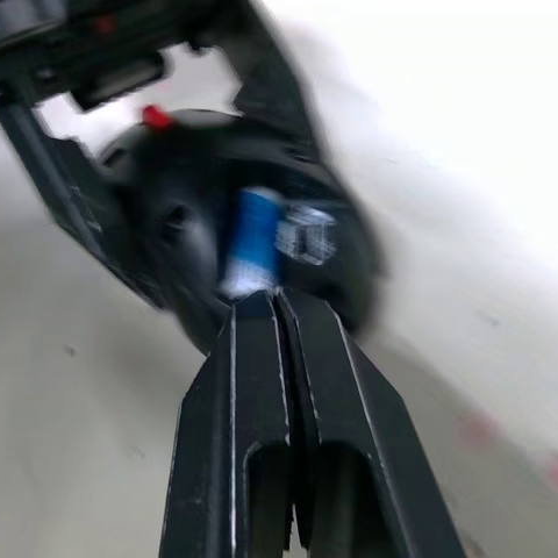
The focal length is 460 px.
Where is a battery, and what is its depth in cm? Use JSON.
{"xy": [250, 273], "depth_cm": 11.1}
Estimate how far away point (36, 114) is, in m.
0.12
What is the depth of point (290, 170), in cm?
12.6
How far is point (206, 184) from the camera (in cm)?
12.4
